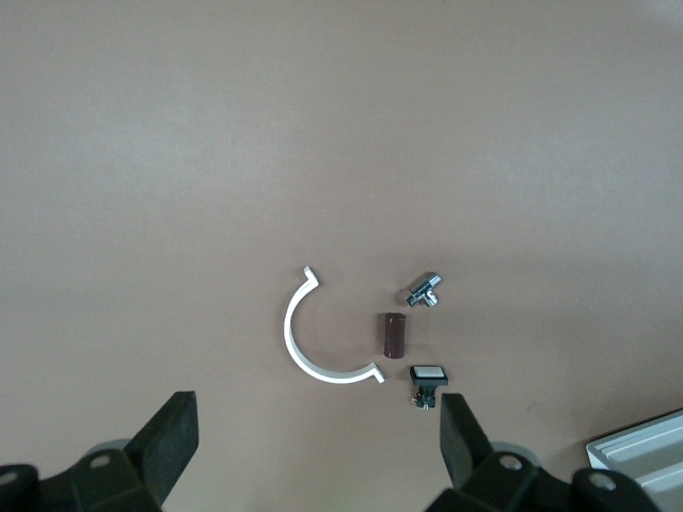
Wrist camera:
> If you want to line up with the brown cylinder, is it a left or a right move?
Right.
> How far ahead of the fingertips, along the approach axis, is the brown cylinder?
419 millimeters.
